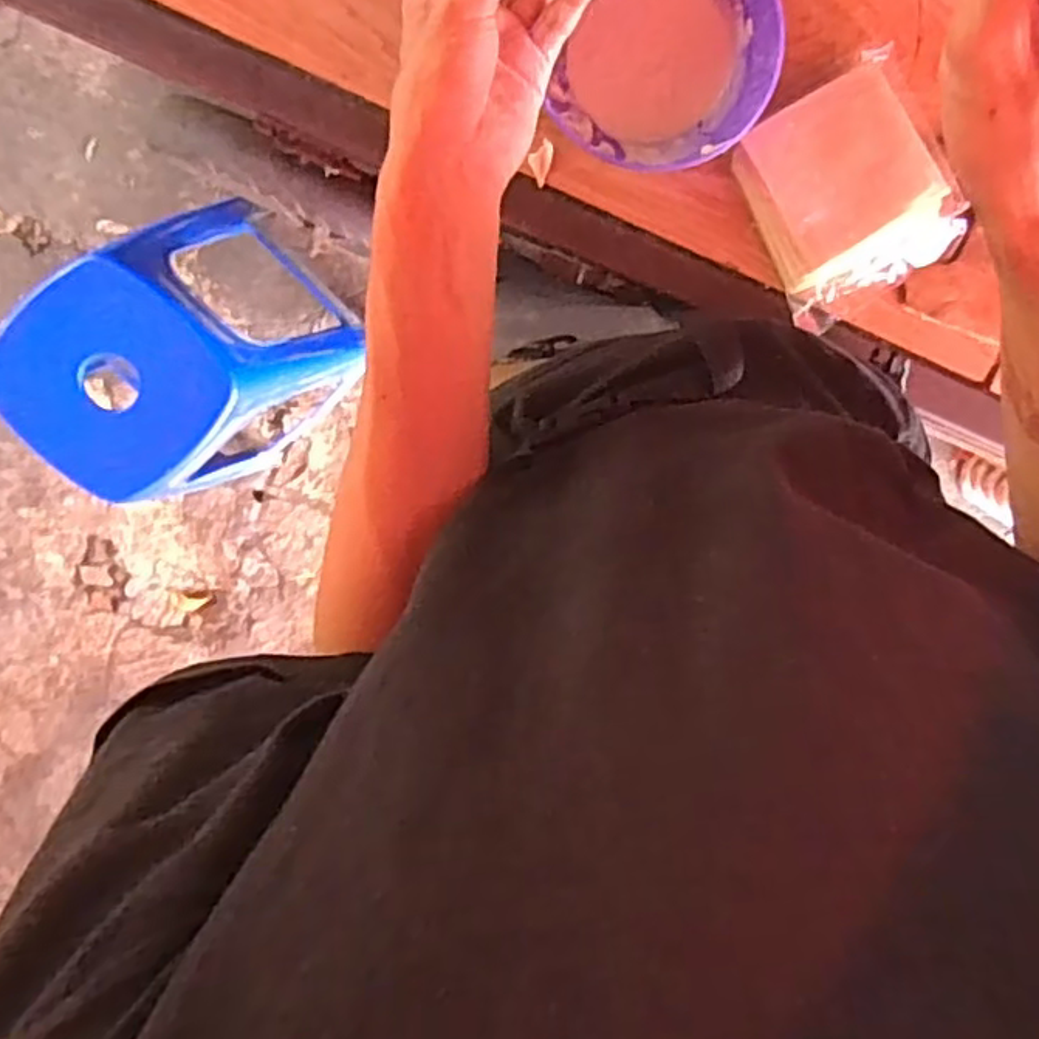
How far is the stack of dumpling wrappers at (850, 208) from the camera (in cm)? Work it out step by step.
Edge pixels: (794, 100), (893, 286)
True size ≈ 14.2 cm
Size in pixels = √((893 − 794)² + (286 − 100)²) = 211 px
Focal length ≈ 860 px
Distance from the camera = focal length × true size / size in pixels = 860 × 14.2 / 211 = 57.9 cm
